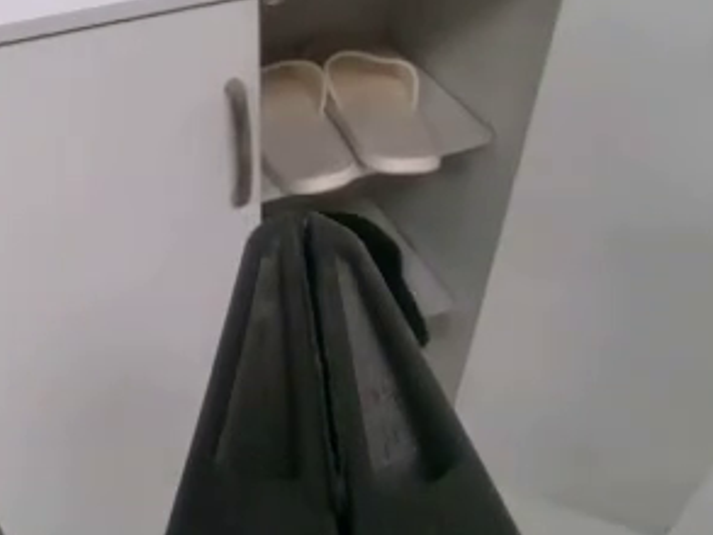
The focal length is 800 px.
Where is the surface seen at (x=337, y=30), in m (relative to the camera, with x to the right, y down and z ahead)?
(-0.025, -0.252, 0.863)

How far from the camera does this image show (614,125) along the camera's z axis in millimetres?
645

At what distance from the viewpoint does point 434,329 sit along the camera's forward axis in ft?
3.088

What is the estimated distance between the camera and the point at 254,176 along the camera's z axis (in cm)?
55.2

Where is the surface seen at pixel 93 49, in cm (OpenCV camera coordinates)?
(-14.8, -12.2, 43.4)

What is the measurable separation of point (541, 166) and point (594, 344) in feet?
0.664

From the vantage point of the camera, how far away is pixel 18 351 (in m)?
0.548

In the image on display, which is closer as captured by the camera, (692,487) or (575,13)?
(575,13)

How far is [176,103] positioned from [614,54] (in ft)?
1.055

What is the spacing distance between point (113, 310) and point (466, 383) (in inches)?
17.31

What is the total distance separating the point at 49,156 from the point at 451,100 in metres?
0.430

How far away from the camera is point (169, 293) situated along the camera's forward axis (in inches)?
23.04

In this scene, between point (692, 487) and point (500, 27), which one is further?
point (692, 487)

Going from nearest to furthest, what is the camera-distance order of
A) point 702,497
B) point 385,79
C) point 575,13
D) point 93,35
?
point 93,35 → point 575,13 → point 385,79 → point 702,497

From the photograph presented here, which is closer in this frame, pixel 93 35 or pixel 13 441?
pixel 93 35

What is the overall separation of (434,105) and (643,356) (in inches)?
11.82

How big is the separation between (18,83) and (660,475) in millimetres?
749

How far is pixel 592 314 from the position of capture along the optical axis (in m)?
0.773

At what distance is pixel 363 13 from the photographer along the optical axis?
86.5 cm

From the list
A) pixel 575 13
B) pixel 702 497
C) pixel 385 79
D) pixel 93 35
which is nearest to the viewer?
pixel 93 35

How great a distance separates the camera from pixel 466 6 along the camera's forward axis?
0.725 meters

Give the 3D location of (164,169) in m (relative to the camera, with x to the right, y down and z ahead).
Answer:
(-0.126, -0.064, 0.508)

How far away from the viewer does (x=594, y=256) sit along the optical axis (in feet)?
2.392
